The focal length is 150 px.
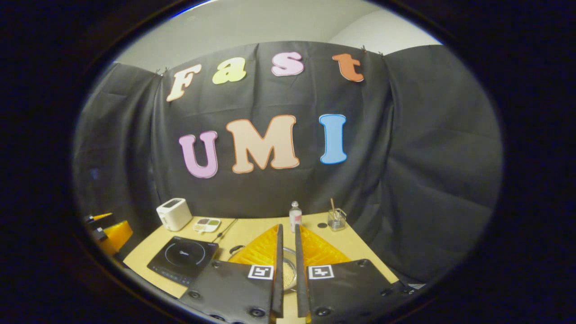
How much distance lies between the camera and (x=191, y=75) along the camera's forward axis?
2.084 ft

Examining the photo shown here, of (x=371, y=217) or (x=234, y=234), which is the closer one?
(x=234, y=234)

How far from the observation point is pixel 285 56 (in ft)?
2.124

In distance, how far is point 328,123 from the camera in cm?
74.3

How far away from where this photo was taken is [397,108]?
664mm

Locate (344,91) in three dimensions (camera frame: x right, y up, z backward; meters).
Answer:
(0.330, 0.494, -0.702)

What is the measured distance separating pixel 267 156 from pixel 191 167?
498 millimetres

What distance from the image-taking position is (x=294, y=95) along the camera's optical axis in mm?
704

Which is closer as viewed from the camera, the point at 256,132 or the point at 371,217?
the point at 256,132

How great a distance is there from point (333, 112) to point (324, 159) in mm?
306

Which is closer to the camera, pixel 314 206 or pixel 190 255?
pixel 190 255

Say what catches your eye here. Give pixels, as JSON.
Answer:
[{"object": "pot", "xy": [288, 270]}]

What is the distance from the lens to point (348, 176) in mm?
820

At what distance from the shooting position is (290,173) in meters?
0.798

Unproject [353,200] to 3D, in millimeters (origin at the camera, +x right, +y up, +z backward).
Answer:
(435, -270, -879)

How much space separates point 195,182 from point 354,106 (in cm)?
110.7

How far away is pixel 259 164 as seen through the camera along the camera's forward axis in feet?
2.547

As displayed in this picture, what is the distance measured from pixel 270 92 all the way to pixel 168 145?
0.773m
